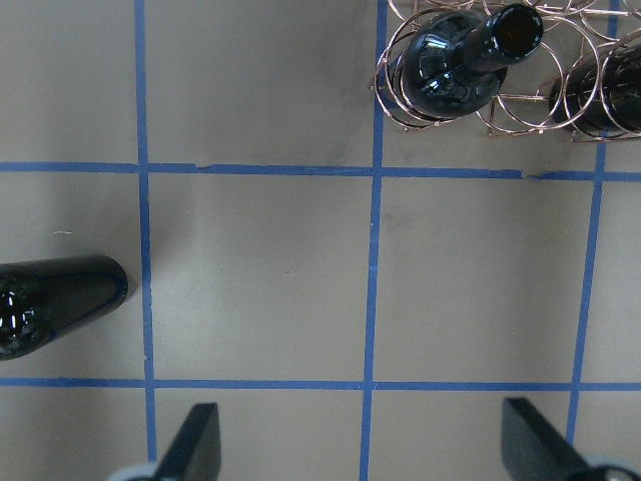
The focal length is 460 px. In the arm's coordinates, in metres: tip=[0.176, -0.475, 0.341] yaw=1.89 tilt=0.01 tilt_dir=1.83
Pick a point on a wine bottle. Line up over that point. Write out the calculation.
Wine bottle: at (453, 64)
Going straight down, the gripper lands at: (331, 264)
Offset right in the image ≈ 0.074 m
Offset up in the image ≈ 0.155 m
Image right, in the arm's axes = (cos(yaw), sin(yaw)) = (cos(1.89), sin(1.89)) = (-0.314, 0.949)
Image up, in the arm's axes = (-sin(yaw), cos(yaw)) = (-0.949, -0.314)
Move = offset right × image right + offset up × image up = 0.074 × (-0.314, 0.949) + 0.155 × (-0.949, -0.314) = (-0.170, 0.022) m
New position = tip + move = (0.176, -0.475) + (-0.170, 0.022) = (0.006, -0.453) m
Length of the move = √((-0.170)² + 0.022²) = 0.171 m
Already lined up (within 0.02 m)? 0.171 ≥ 0.02, so no
